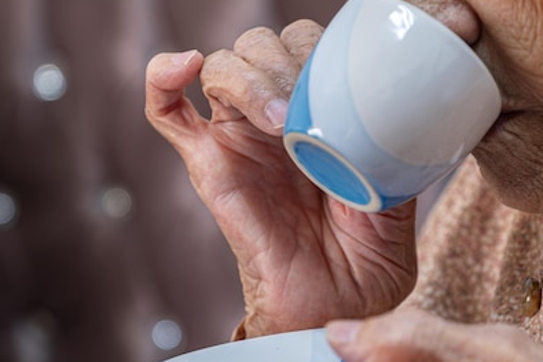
Prompt: How far does the camera sit from the blue and white cup located at x=388, y=103, in millimetres?
Response: 706

Prompt: Looking at this photo, would you say the surface at x=443, y=302 is nearer to the camera than the surface at x=528, y=181?
Response: no

Prompt: 300 mm — is the surface at x=516, y=131 closer than that to the camera?
Response: no

Prompt: What's the distance to the surface at x=282, y=295 from the camera position, in millimetres?
Response: 894

